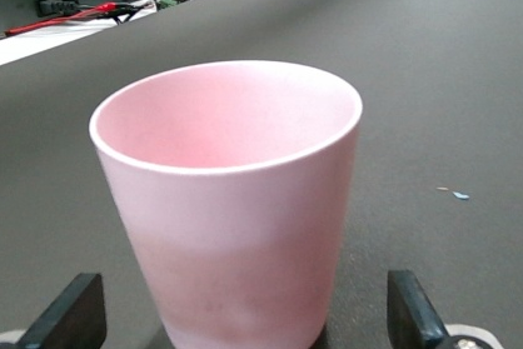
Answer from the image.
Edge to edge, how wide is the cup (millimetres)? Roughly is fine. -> 64 mm
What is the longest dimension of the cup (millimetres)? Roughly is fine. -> 100 mm
